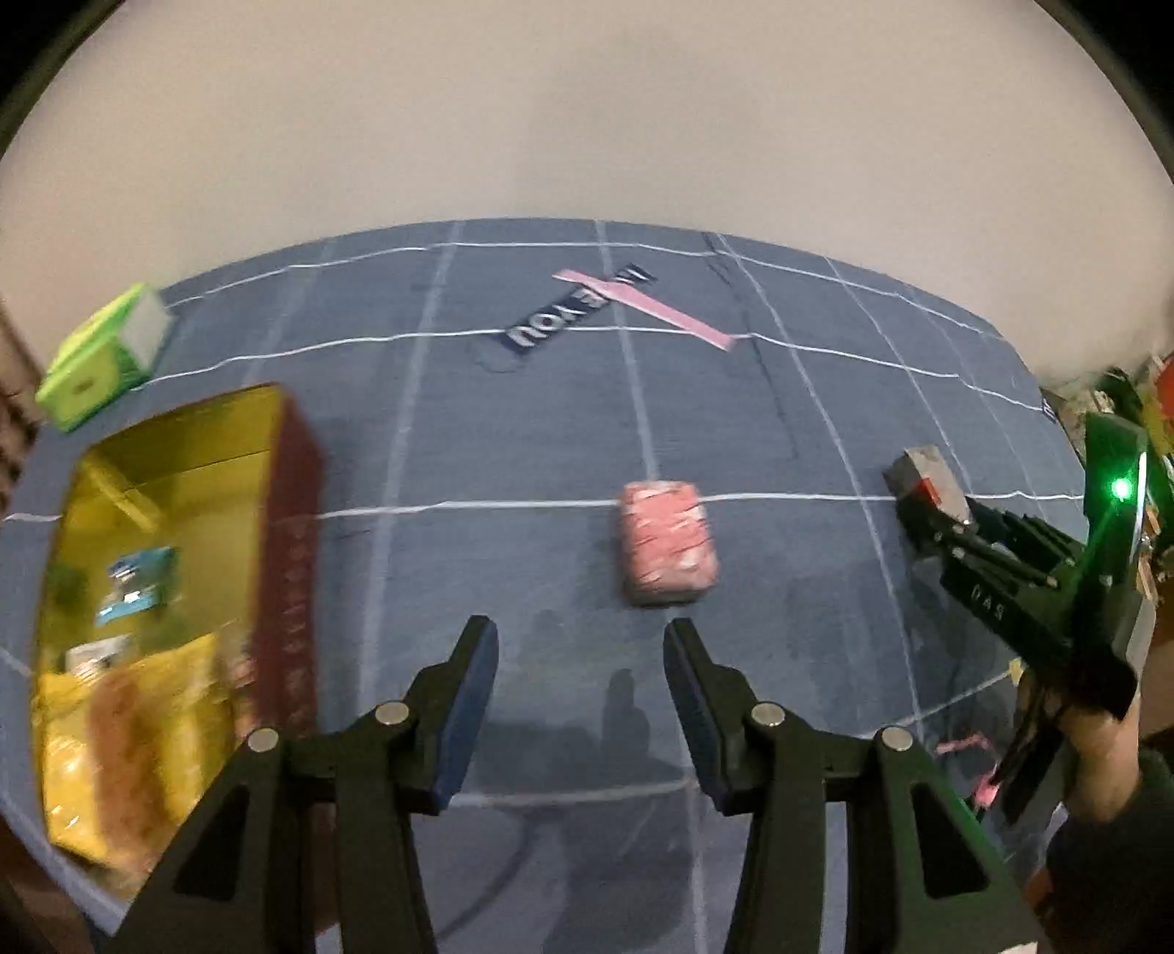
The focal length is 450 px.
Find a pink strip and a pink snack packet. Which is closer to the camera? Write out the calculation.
Pink strip: at (646, 305), depth: about 28.8 cm
Pink snack packet: at (667, 539), depth: about 17.3 cm
Depths: 17.3 < 28.8
Answer: pink snack packet
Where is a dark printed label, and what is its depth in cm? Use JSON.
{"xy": [542, 322], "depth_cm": 27.0}
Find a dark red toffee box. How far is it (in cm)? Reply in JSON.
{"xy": [293, 529], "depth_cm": 15.9}
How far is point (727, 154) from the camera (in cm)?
29.7
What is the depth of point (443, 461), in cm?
21.1
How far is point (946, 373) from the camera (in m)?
0.30
